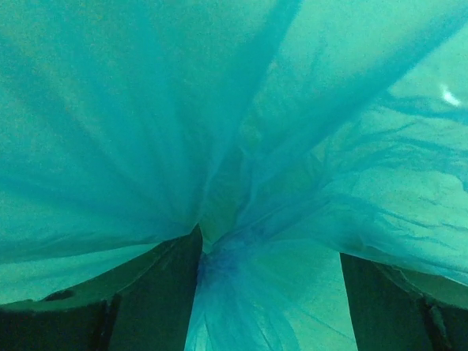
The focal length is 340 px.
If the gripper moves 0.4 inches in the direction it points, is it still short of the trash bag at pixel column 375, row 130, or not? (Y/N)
Y.

